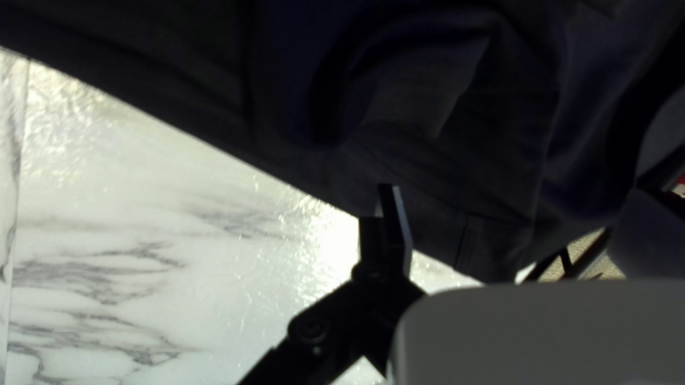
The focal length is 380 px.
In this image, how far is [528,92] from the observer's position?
0.568 ft

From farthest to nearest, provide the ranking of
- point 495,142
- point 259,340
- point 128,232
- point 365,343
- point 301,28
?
point 259,340
point 128,232
point 495,142
point 301,28
point 365,343

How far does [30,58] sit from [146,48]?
0.150 feet

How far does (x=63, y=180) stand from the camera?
0.193 m

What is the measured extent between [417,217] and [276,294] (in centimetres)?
11.0

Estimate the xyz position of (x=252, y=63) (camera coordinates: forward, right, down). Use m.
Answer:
(0.169, -0.040, -0.061)

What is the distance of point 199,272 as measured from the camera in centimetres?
23.6

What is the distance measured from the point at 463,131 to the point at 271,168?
0.097m

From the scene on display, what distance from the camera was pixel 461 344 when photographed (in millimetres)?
67

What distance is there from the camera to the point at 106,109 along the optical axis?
17.9 centimetres

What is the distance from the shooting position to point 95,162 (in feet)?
0.627

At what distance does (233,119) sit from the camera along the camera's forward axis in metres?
0.182

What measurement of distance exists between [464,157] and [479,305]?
132mm

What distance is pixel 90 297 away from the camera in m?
0.234

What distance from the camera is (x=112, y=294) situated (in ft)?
0.773

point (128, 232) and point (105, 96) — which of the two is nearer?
point (105, 96)

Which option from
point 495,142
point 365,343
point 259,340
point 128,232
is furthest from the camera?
point 259,340

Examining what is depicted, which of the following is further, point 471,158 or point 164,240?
point 164,240

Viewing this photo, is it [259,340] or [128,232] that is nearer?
[128,232]

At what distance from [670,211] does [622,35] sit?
0.103 meters

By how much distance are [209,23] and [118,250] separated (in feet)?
0.454

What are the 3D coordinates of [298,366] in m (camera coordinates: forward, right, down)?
(0.087, -0.010, 0.037)

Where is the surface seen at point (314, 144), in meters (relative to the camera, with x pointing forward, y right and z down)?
(0.180, -0.014, -0.027)
